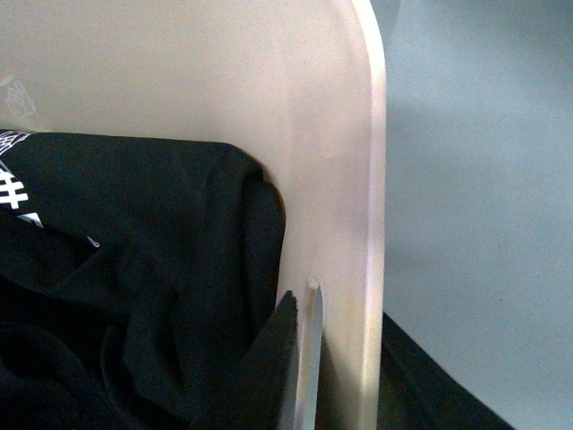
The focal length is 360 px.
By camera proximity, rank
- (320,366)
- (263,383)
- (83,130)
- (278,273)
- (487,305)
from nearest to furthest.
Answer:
(263,383) → (320,366) → (278,273) → (83,130) → (487,305)

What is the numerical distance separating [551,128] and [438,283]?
19.0 centimetres

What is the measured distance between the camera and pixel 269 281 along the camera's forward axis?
17.9cm

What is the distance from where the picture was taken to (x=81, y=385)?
0.20 m

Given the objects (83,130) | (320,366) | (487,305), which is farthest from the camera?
(487,305)

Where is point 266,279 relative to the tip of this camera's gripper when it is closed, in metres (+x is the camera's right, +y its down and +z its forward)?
(-0.018, 0.007, 0.078)

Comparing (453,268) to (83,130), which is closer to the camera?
(83,130)

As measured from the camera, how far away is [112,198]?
0.667 feet

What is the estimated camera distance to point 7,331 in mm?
196

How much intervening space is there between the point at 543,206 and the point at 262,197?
27.9 centimetres

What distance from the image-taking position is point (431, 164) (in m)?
0.32

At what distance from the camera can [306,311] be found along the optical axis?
96 millimetres

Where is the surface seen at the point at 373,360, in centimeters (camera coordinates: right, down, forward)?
(1.7, 2.8, 7.0)

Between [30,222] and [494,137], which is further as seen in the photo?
[494,137]

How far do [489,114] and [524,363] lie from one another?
224 millimetres

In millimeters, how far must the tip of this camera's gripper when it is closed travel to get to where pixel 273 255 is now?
84

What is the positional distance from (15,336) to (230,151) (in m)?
0.16

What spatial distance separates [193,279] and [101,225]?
76mm

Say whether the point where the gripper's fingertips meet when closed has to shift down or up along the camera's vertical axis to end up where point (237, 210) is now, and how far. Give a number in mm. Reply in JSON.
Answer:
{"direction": "up", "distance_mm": 28}

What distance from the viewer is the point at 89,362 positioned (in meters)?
0.20

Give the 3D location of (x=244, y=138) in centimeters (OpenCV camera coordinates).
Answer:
(-2.4, -4.6, 20.4)

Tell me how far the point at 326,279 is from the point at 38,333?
0.19 m

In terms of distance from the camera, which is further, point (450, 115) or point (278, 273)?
point (450, 115)

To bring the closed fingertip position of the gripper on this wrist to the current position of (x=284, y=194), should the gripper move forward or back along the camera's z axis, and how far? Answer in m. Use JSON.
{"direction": "forward", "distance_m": 0.090}

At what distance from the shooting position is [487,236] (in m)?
0.32

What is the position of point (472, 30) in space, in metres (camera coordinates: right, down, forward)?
(0.179, -0.182, 0.341)

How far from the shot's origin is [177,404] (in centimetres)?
17.7
